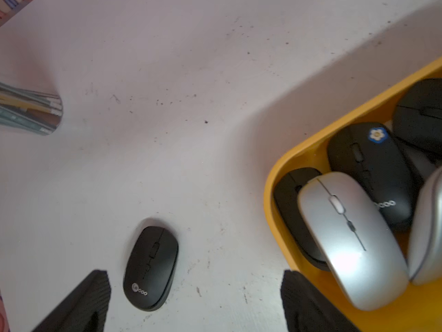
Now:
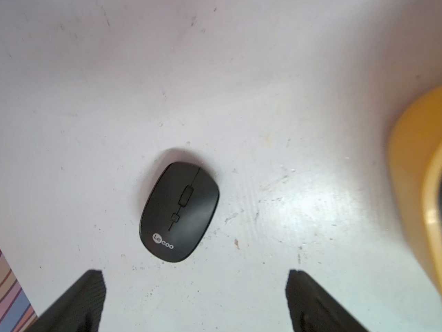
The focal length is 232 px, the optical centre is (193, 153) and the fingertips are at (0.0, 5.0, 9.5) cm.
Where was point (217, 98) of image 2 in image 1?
[172, 181]
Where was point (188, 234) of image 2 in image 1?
[157, 280]
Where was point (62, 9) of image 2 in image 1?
[83, 138]
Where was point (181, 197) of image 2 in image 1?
[151, 251]
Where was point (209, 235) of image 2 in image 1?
[177, 286]
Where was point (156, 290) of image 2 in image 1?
out of view
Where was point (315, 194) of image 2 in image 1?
[243, 240]
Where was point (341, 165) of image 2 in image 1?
[254, 216]
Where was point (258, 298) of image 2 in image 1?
out of view
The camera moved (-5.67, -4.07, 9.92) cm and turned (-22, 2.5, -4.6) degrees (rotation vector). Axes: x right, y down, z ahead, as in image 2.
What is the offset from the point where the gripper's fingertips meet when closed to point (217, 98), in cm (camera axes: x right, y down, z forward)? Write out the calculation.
Same point in image 1: (172, 181)
Lens distortion: small
With the camera's turn undone = (172, 181) rotated by (22, -2.5, 4.6) degrees = (162, 88)
Shift in x = 162 - 217 = -55 px
Pixels from centre = 162 - 193 = -31 px
Depth = (focal length · move right - pixels from centre · move ahead) / shift = (232 · (-5.67) - (-31) · 9.92) / (-55) = (-1315.44 - (-307.52)) / (-55) = -1007.92 / (-55) = 18.3 cm
Right of the camera ≈ 1.9 cm
Down from the camera ≈ -4.1 cm
Offset = (right, down, depth) - fingertips = (1.9, -4.1, 18.3) - (0.0, 5.0, 9.5) = (1.9, -9.1, 8.8) cm
Would the fingertips close on that exact spot? no
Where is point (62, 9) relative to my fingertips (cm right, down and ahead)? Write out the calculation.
Same point in image 1: (83, 138)
Lens distortion: small, but non-square pixels can throw off triangulation
Depth by eye ≈ 19.7 cm
Right of the camera ≈ -11.1 cm
Down from the camera ≈ -11.5 cm
Offset = (right, down, depth) - fingertips = (-11.1, -11.5, 19.7) - (0.0, 5.0, 9.5) = (-11.1, -16.5, 10.2) cm
Would the fingertips close on that exact spot? no
